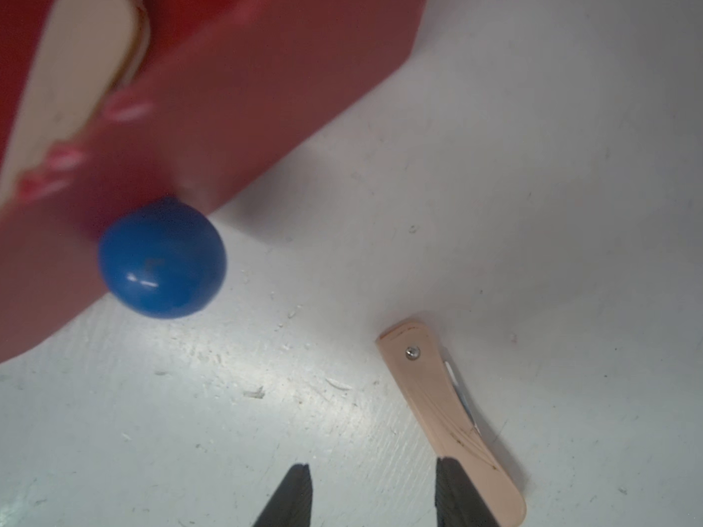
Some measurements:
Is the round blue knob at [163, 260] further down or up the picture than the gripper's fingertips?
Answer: Up
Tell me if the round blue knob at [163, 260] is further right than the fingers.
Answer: No
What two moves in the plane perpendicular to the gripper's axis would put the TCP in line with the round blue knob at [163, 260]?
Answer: 0.049 m left, then 0.055 m up
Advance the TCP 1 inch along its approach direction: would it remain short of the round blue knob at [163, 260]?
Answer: No
